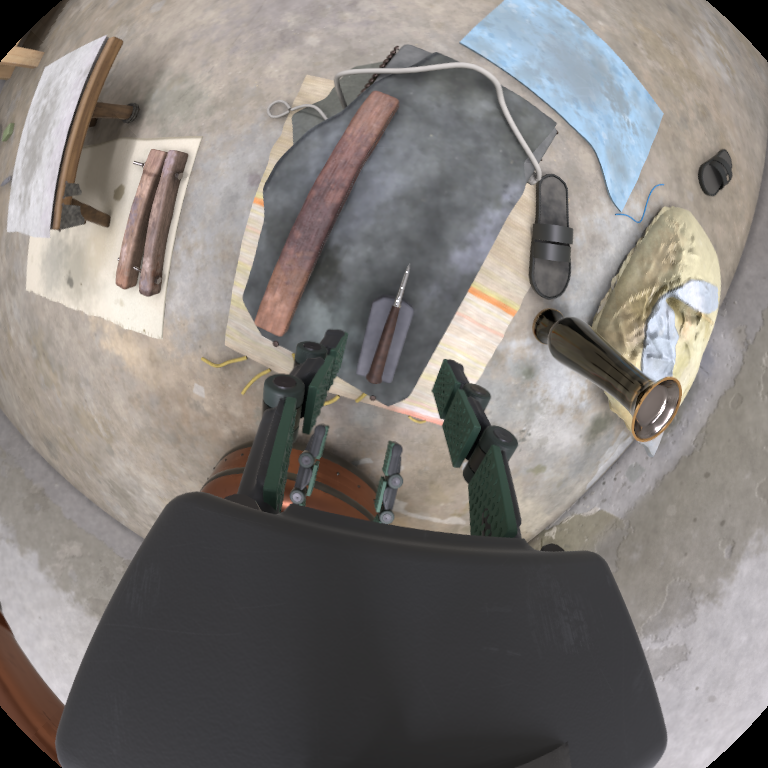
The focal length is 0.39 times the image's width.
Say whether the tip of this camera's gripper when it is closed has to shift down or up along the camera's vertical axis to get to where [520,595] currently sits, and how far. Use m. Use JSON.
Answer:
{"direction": "down", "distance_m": 0.039}

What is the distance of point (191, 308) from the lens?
0.556 metres

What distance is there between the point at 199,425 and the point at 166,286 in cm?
37.1

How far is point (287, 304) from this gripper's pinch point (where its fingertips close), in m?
0.170

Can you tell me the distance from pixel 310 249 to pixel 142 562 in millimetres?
279

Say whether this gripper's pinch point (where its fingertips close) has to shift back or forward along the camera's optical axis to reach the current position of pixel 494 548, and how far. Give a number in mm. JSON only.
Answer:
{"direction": "back", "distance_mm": 119}

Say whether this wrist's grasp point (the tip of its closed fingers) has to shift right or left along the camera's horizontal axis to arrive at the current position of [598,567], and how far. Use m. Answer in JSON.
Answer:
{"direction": "right", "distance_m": 0.041}

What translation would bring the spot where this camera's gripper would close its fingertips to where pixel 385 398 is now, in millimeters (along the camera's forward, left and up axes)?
(185, 2, -21)

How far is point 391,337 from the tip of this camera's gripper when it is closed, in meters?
0.127

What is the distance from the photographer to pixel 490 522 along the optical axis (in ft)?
0.282

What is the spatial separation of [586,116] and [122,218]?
1040mm

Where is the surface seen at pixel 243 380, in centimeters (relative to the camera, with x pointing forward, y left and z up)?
(63.4, 31.8, 0.8)

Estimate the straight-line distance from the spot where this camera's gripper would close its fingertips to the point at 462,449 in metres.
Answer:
0.062

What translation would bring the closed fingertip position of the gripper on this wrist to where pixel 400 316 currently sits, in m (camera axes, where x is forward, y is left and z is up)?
(0.119, -0.012, 0.062)

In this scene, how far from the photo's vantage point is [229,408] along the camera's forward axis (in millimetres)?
670

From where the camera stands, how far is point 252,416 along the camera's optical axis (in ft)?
2.224

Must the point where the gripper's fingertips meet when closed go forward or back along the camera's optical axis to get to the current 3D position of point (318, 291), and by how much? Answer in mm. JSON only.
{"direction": "forward", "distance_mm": 129}

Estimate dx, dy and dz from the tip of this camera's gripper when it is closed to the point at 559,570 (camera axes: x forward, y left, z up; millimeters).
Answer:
(-127, -29, -40)

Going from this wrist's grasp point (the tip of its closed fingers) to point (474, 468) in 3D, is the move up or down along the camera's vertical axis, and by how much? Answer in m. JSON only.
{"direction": "down", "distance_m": 0.040}

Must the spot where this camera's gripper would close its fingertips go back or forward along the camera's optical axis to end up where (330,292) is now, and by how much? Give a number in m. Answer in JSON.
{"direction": "forward", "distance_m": 0.130}
